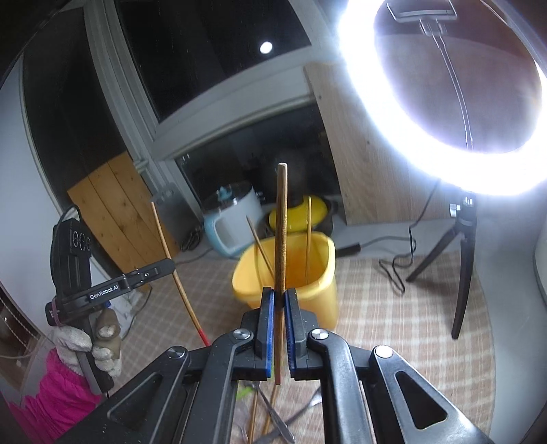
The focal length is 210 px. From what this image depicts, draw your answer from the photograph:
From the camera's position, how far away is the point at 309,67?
34.5 centimetres

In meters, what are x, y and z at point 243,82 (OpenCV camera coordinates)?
(-0.081, -0.397, 0.428)

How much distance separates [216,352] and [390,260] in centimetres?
41.1

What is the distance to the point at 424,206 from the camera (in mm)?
418

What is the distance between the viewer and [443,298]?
269 mm

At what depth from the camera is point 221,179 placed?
2.437 feet

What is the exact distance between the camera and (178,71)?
1.508 feet

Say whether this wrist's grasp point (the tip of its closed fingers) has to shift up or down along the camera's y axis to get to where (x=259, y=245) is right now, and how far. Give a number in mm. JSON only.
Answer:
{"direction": "up", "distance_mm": 24}

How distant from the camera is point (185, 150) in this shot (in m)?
0.65

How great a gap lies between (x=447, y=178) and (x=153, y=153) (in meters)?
0.87

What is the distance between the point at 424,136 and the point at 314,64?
326 millimetres

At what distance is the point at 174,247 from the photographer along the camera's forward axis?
2.483ft

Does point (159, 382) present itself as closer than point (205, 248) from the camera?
Yes

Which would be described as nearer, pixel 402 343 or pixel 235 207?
pixel 402 343

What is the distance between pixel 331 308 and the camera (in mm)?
288

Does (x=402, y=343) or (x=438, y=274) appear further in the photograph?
(x=438, y=274)

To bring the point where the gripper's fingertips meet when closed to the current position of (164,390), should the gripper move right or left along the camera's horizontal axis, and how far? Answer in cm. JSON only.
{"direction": "left", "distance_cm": 3.5}

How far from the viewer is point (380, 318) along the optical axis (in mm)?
302

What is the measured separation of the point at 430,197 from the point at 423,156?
293 mm

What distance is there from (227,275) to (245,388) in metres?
0.31

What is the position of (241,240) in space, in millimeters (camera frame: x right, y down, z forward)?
(-96, 9, 589)

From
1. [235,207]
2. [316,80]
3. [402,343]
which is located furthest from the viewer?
[235,207]

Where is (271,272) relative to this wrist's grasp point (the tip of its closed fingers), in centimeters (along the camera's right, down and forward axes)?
(-0.7, 2.1, 22.0)

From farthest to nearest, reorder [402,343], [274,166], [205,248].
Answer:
[205,248] > [274,166] > [402,343]

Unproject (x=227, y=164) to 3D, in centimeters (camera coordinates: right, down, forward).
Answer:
(-16.8, -25.7, 69.0)

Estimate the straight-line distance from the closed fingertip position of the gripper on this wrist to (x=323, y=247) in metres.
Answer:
0.19

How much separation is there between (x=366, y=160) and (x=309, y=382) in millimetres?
452
